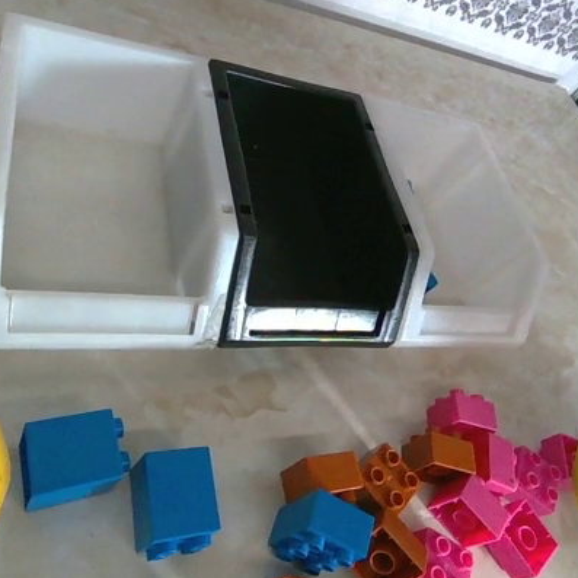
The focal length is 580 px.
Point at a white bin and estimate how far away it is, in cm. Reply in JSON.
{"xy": [107, 236], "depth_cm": 35.5}
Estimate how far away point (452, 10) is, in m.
0.699
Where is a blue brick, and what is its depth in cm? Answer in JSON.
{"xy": [319, 533], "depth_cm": 26.1}
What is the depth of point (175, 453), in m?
0.270
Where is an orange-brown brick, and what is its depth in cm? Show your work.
Position in the image: (436, 454)
Opposite edges: (433, 432), (443, 479)
Span in pixels = √((443 − 433)² + (479 − 432)²) = 48 px
Real span ≈ 2.9 cm
Distance from the camera = focal length × real span / span in pixels = 580 × 2.9 / 48 = 35.0 cm
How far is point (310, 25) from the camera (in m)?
0.614
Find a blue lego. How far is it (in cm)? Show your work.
Position in the image: (73, 460)
Opposite edges: (21, 467), (122, 451)
Span in pixels = √((122 − 21)² + (467 − 451)²) = 102 px
Real span ≈ 4.2 cm
Distance from the camera = focal length × real span / span in pixels = 580 × 4.2 / 102 = 23.9 cm
